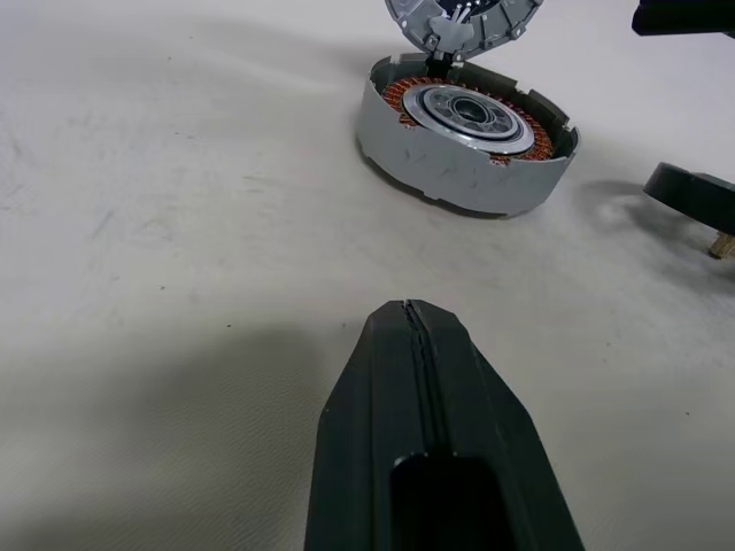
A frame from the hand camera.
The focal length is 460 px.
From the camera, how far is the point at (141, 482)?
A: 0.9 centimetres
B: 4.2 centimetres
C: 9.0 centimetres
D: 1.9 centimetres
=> C
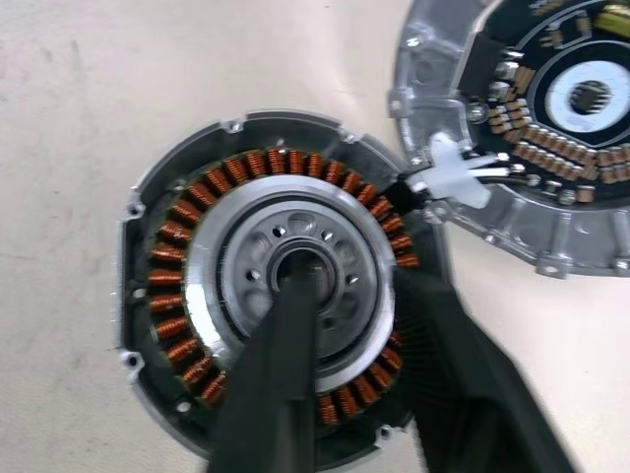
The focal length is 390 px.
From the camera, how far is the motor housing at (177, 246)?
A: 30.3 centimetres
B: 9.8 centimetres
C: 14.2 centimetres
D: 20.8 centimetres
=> B
